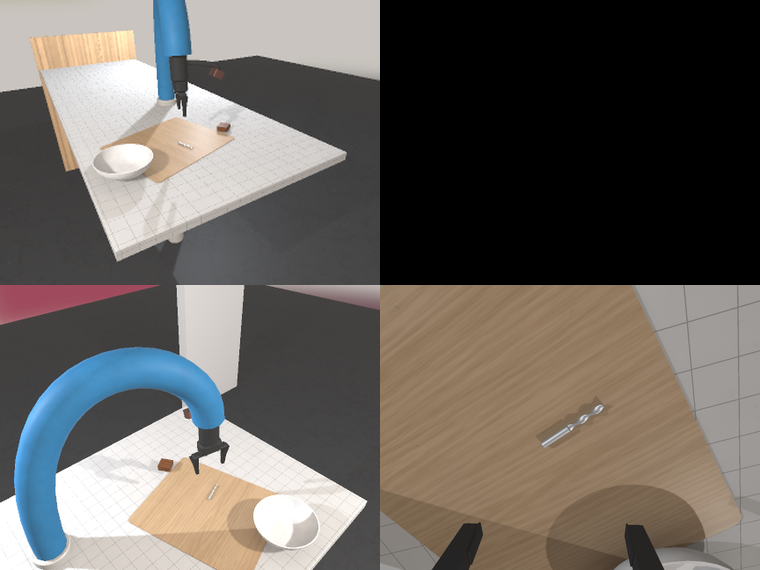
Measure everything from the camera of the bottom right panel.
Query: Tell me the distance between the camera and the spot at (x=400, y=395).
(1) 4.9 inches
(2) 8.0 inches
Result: (2) 8.0 inches
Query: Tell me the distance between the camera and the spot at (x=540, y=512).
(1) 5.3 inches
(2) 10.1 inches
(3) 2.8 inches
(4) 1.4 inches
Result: (2) 10.1 inches
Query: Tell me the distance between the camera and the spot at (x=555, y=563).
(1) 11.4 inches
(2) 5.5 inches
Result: (1) 11.4 inches
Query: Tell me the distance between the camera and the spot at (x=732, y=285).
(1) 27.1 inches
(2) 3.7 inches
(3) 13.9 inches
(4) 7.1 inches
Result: (4) 7.1 inches
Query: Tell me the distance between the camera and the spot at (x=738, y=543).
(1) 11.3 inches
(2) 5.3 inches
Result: (1) 11.3 inches
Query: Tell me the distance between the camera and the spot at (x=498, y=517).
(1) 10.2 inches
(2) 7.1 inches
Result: (1) 10.2 inches
